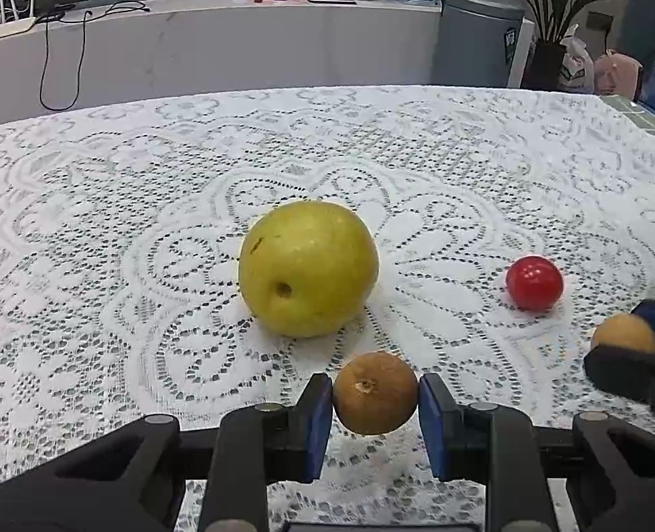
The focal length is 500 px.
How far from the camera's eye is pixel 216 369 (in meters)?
0.216

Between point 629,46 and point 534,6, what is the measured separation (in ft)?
2.470

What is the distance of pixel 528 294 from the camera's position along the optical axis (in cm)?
24.7

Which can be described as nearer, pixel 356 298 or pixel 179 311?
pixel 356 298

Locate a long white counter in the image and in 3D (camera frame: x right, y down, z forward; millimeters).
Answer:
(176, 39), at (-445, -642, 1302)

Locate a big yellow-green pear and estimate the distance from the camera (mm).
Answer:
[309, 269], 202 mm

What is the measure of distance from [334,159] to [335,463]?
0.800 feet

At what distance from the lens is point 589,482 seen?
77 millimetres

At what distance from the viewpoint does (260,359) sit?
0.222m

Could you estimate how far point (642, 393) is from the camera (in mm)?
127

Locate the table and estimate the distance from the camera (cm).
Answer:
[41,235], 28.4 cm

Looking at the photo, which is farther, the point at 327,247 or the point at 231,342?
the point at 231,342

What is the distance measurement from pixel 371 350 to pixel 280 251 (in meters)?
0.066

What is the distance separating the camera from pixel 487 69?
4.556 feet

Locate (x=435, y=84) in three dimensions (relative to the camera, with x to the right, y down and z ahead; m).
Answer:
(0.340, -0.588, 1.530)

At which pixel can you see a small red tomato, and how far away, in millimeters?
[534,283], 245 millimeters

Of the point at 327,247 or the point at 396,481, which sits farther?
the point at 327,247

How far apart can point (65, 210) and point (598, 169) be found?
17.22 inches

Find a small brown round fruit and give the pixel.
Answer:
(377, 393)

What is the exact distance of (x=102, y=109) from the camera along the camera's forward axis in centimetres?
43.8

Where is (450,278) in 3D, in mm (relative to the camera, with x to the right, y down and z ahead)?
(68, 7, 274)

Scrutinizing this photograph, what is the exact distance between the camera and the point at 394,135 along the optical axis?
0.415 meters
